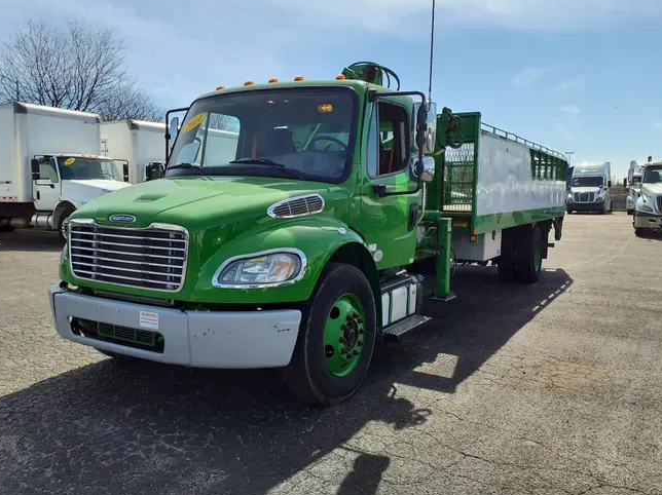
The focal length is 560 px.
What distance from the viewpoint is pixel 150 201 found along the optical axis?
12.6 ft

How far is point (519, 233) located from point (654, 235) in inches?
548

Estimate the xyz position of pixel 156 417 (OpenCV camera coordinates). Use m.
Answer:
(-1.20, 1.17, 3.85)

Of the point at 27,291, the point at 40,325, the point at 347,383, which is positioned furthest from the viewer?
the point at 27,291

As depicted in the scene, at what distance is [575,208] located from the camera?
35.2m

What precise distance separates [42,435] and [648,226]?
20.3 meters

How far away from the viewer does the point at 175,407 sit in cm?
403

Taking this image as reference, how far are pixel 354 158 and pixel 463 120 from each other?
280cm

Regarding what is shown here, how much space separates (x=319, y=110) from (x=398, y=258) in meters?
1.54

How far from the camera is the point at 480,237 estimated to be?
290 inches

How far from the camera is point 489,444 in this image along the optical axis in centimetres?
355

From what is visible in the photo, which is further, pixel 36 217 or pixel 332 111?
pixel 36 217

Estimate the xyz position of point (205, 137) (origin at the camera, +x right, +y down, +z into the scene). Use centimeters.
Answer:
(-114, -100, 506)

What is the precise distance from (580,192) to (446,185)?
30.4 metres

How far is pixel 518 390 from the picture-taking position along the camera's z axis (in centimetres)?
452

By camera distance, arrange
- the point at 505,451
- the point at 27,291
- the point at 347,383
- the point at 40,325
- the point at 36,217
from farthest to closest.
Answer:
the point at 36,217
the point at 27,291
the point at 40,325
the point at 347,383
the point at 505,451

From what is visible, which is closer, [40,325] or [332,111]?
[332,111]

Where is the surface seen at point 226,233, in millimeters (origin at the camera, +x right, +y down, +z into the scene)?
(-662, -88, 3551)

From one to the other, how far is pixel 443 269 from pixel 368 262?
6.62ft

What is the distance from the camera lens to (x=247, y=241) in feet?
11.7

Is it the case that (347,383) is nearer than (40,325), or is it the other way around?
(347,383)

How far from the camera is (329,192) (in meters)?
4.23

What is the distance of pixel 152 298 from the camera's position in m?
3.72
